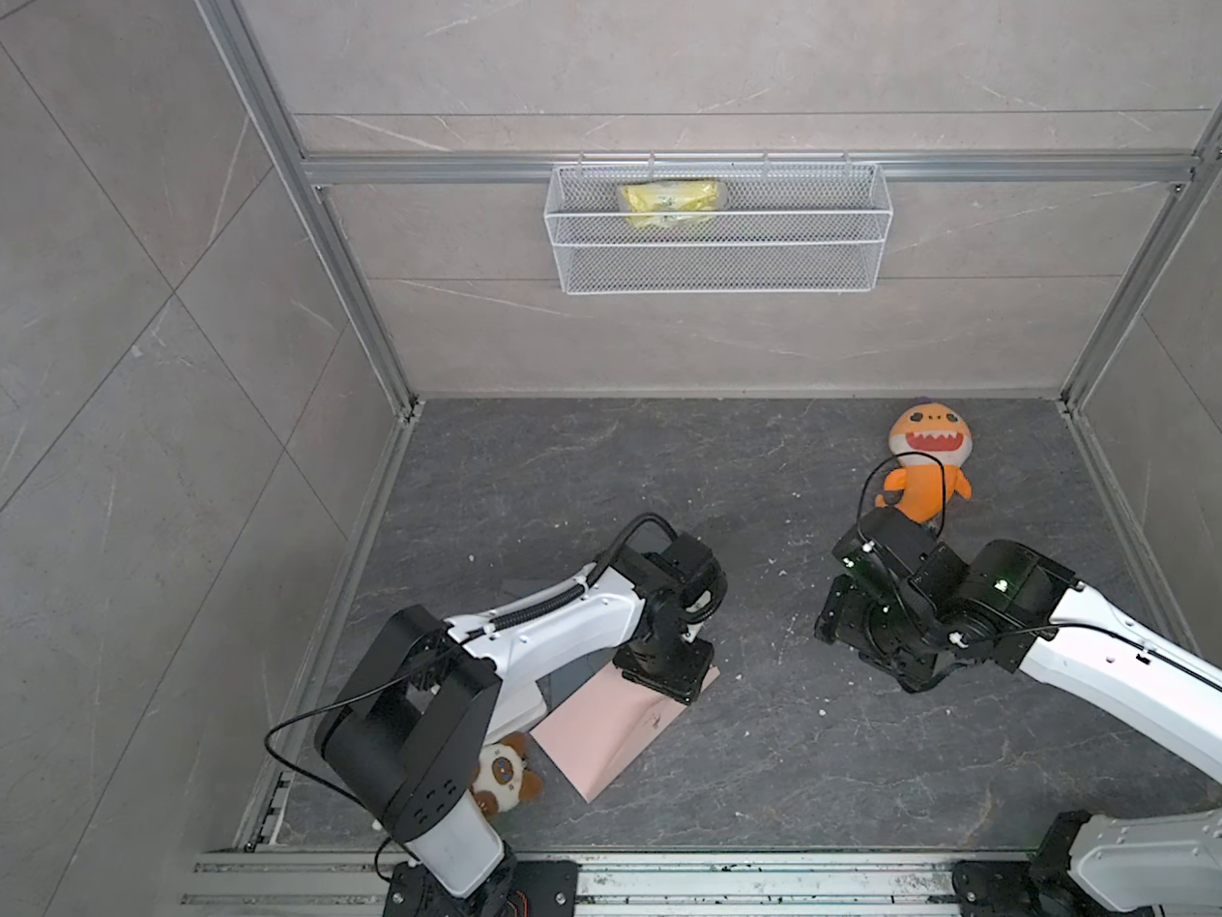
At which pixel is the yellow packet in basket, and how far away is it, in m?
(674, 206), 0.853 m
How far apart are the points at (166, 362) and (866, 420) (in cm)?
95.5
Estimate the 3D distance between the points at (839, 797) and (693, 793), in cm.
17.0
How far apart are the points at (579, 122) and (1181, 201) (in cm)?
81.7
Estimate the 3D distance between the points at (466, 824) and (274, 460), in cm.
58.5
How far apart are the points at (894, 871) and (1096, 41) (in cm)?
98.5
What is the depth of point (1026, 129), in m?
0.915
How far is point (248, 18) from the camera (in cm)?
81.2
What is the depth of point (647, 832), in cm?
79.8
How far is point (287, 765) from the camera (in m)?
0.467
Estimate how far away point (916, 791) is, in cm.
82.4
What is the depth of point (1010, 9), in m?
0.811
